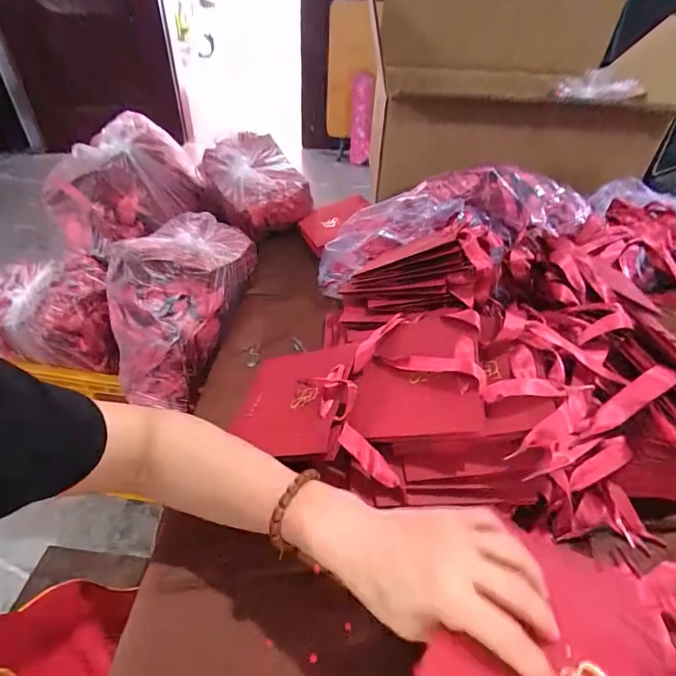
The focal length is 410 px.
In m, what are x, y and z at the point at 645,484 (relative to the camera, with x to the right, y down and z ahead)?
(0.288, 0.137, 0.384)

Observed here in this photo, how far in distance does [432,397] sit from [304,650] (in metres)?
0.22

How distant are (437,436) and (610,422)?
0.473 feet

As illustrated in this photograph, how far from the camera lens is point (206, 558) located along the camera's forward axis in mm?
350

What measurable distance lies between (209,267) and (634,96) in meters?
0.91

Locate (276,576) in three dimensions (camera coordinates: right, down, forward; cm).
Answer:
(-5.0, 19.5, 33.6)

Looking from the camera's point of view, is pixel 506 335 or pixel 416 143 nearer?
pixel 506 335

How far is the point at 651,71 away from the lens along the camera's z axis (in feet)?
3.27

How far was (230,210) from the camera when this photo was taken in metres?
0.72

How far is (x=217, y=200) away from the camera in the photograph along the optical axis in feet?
2.36

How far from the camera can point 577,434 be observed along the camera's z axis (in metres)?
0.35

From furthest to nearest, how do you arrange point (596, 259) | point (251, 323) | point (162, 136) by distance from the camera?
point (162, 136) → point (596, 259) → point (251, 323)

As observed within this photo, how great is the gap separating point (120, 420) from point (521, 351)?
1.145 feet

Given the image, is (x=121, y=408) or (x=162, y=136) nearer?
(x=121, y=408)

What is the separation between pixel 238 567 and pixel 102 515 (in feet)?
2.30

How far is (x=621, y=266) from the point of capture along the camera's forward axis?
0.60 metres

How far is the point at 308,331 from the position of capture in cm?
55.5

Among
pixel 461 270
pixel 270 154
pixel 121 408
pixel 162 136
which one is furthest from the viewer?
pixel 270 154

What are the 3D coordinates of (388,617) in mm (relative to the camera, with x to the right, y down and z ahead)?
(30, 166, 243)

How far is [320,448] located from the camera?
1.169 ft

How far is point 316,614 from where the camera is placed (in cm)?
31.8

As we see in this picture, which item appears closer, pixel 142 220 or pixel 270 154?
pixel 142 220

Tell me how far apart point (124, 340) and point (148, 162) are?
0.32 m
